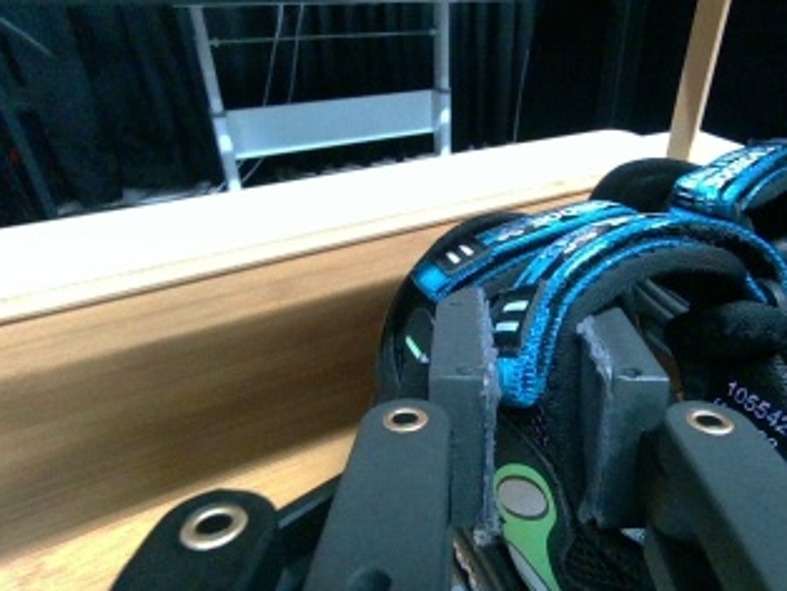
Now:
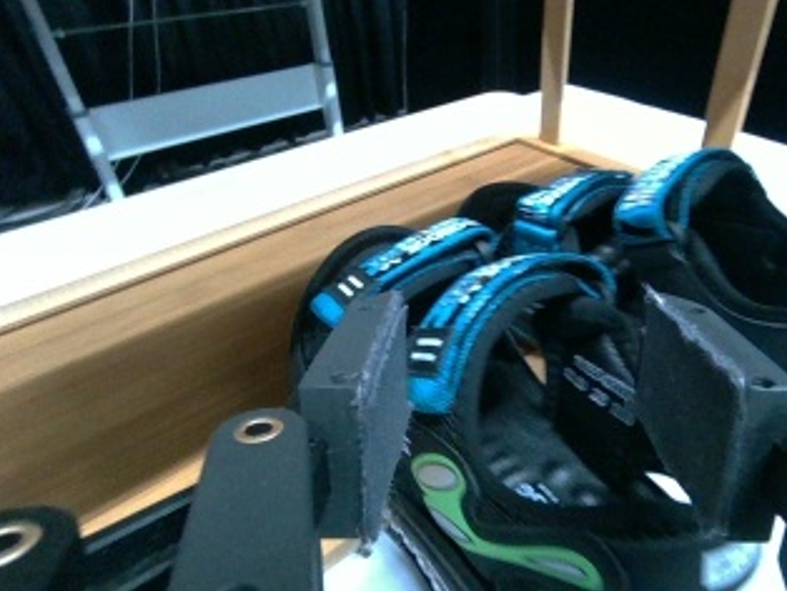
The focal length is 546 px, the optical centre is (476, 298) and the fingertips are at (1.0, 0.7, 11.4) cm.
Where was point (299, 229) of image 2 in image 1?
[399, 240]
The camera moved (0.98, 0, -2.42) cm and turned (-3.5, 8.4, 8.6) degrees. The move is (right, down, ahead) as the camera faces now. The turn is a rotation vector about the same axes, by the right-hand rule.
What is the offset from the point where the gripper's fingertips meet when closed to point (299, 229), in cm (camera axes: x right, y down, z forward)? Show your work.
Match in image 1: (399, 240)
Lens distortion: small
With the camera's turn undone = (399, 240) rotated by (3.5, -8.4, -8.6) degrees = (303, 222)
Shift in y = 222 − 229 = -7 px, too small to triangulate
Depth by eye ≈ 34.1 cm
Right of the camera = (x − centre x) × depth / focal length = (299 − 476) × 34.1 / 546 = -11.1 cm
Down from the camera = (y − centre y) × depth / focal length = (229 − 298) × 34.1 / 546 = -4.3 cm
From the fingertips = (right, down, depth) − fingertips = (-11.1, -4.3, 34.1) − (1.0, 0.7, 11.4) = (-12.1, -5.0, 22.7) cm
Would the fingertips close on that exact spot? no
